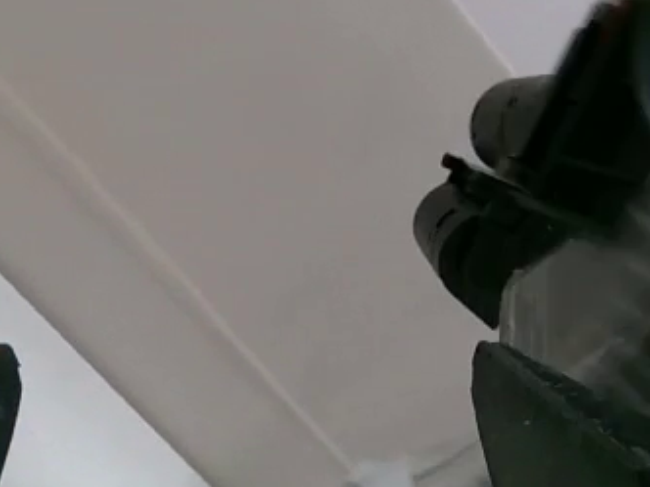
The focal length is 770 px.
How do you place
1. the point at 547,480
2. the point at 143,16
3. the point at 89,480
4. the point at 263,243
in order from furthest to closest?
1. the point at 263,243
2. the point at 143,16
3. the point at 89,480
4. the point at 547,480

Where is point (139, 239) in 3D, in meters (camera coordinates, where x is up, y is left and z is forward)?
(0.004, 0.202, 0.825)

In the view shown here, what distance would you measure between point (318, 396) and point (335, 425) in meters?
0.042

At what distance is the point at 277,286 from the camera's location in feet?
2.759

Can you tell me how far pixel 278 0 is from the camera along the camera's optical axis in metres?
0.776

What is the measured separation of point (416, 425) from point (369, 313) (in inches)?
5.72

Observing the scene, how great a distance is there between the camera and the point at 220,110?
31.39 inches

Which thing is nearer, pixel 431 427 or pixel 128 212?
pixel 128 212

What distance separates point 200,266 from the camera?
2.735ft

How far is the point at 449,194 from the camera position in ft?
1.490

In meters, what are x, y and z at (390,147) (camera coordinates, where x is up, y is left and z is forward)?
(0.100, -0.067, 0.814)

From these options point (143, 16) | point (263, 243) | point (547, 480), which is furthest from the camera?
point (263, 243)

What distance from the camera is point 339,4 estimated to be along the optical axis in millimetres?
781

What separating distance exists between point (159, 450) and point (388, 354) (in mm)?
277

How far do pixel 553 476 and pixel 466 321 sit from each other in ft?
2.491

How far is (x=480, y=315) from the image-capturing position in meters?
0.435

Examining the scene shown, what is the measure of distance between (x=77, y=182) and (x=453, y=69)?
0.412 metres

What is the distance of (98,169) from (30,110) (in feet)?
0.306

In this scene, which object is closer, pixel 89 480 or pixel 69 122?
pixel 89 480

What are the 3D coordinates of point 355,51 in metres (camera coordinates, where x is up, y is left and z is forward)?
(0.194, -0.029, 0.791)

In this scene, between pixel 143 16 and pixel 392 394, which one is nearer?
pixel 143 16

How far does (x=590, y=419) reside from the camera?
0.101 m

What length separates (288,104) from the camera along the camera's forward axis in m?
0.799
